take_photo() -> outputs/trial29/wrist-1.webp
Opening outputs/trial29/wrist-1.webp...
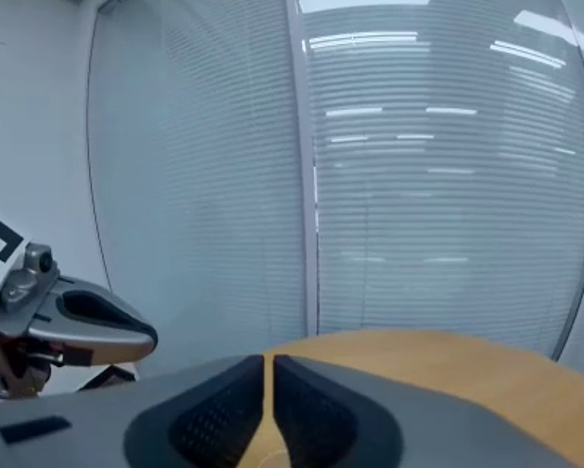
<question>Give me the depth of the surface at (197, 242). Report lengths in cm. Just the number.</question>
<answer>75.2</answer>
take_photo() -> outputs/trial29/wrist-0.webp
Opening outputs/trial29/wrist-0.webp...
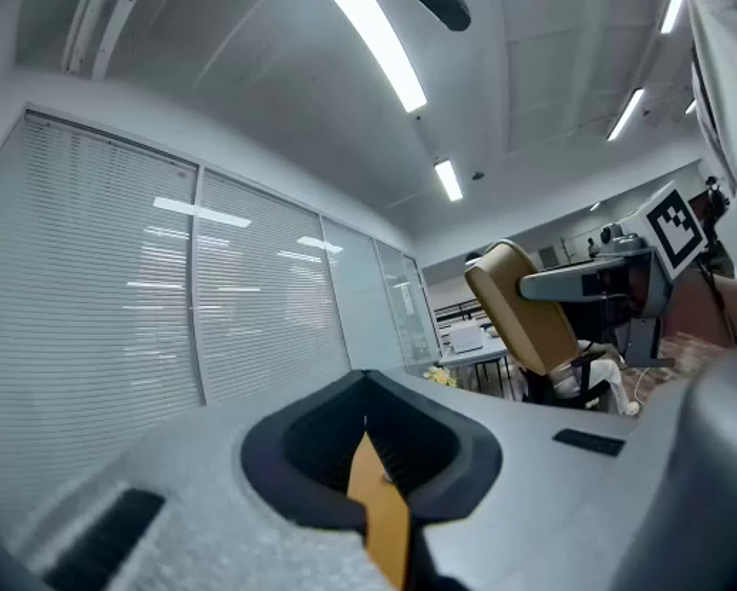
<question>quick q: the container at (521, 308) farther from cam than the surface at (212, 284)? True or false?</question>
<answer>False.</answer>
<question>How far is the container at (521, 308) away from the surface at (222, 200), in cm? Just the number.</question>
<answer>141.3</answer>
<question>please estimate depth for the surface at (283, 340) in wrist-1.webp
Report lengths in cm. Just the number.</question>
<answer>75.9</answer>
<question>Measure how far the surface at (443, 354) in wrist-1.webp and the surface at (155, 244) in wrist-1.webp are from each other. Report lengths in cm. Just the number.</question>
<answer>103.9</answer>
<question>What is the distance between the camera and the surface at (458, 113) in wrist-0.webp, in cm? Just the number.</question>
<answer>201.6</answer>
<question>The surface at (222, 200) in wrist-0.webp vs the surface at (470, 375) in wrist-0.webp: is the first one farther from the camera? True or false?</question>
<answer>False.</answer>
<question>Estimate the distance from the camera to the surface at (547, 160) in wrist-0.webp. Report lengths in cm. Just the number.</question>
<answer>294.1</answer>
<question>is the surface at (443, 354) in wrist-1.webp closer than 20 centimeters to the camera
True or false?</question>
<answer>False.</answer>
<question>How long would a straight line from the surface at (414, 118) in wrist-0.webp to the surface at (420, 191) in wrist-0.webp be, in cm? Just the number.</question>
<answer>148.6</answer>
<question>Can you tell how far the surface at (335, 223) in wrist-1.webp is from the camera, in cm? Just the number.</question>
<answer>65.0</answer>
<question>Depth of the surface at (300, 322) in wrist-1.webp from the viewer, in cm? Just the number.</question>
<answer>73.7</answer>
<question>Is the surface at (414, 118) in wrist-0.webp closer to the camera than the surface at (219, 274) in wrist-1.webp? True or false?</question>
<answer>False.</answer>
